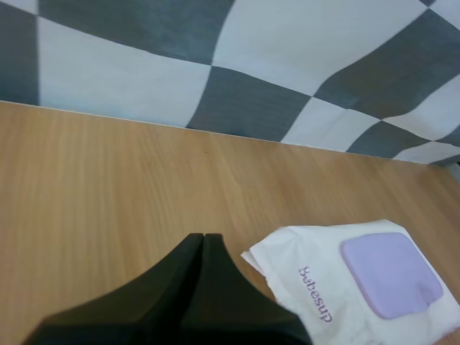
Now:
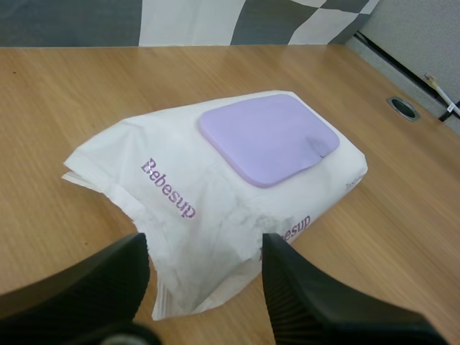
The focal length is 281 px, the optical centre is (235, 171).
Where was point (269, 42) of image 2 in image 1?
[378, 155]
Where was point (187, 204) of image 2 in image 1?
[327, 311]
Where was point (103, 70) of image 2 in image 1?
[257, 160]
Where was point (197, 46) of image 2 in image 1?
[321, 149]
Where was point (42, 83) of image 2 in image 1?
[220, 163]
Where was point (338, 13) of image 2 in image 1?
[450, 146]
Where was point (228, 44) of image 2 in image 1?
[344, 151]
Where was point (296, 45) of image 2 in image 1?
[399, 161]
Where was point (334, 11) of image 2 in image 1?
[446, 145]
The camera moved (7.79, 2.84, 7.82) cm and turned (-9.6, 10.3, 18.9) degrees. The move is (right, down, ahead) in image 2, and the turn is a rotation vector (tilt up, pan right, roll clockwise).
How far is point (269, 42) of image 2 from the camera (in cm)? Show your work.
Match in image 1: (378, 155)
Lens distortion: small
With the camera's turn undone = (378, 155) rotated by (9.6, -10.3, -18.9) degrees = (304, 74)
Parallax in x = 304 − 269 = 35 px
Pixels from centre = 304 − 235 = 69 px
Depth = (focal length × move right − pixels from centre × move ahead) / parallax = (281 × 7.79 − 69 × 7.82) / 35 = (2188.99 − 539.58) / 35 = 1649.41 / 35 = 47.1 cm
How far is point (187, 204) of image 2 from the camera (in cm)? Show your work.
Match in image 1: (327, 311)
Lens distortion: small
With the camera's turn undone = (327, 311) rotated by (9.6, -10.3, -18.9) degrees = (299, 227)
Parallax in x = 299 − 187 = 112 px
Pixels from centre = 299 − 235 = 64 px
Depth = (focal length × move right − pixels from centre × move ahead) / parallax = (281 × 7.79 − 64 × 7.82) / 112 = (2188.99 − 500.48) / 112 = 1688.51 / 112 = 15.1 cm
